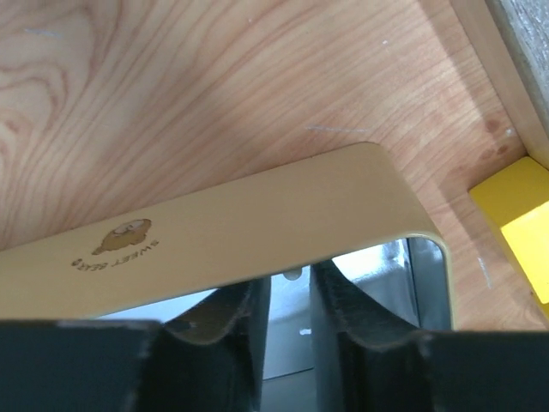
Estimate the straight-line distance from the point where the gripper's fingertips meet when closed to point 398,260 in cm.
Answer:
4.7

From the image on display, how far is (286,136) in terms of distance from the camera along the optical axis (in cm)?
12.6

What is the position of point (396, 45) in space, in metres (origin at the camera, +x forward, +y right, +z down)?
(0.110, 0.037, -0.049)

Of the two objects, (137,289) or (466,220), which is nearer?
(137,289)

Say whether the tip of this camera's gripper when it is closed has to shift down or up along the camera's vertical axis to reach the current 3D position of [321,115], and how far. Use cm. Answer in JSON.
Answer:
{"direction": "up", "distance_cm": 4.9}

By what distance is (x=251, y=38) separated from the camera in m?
0.109

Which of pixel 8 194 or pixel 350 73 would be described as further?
pixel 8 194

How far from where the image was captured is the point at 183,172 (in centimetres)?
13.3

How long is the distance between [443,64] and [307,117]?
4.6 centimetres

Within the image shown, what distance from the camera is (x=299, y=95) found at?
119 millimetres

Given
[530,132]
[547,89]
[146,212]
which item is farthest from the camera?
[146,212]

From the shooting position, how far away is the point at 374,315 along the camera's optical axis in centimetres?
8.1

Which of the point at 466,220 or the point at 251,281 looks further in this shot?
the point at 466,220

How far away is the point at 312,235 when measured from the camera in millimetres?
95

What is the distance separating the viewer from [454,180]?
0.447 ft

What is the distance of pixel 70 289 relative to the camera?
0.111 m

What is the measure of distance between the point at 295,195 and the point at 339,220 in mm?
20

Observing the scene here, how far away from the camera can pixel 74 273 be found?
118 mm

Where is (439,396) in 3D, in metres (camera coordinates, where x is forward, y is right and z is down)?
(0.030, 0.014, 0.016)

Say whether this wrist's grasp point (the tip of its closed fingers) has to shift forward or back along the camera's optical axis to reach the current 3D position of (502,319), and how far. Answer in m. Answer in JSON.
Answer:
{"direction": "forward", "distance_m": 0.031}

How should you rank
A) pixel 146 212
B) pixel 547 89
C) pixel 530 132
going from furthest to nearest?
pixel 146 212
pixel 530 132
pixel 547 89

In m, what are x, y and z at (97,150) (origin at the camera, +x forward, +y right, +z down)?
(0.128, -0.060, -0.019)

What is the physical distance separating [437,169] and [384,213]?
5.3 cm

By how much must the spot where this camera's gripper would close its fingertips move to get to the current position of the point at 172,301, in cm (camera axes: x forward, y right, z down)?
(1.3, -5.0, 2.2)

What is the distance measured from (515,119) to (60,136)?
0.151 metres

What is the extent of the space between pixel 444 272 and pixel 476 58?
0.226 ft

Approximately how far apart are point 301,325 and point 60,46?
0.143m
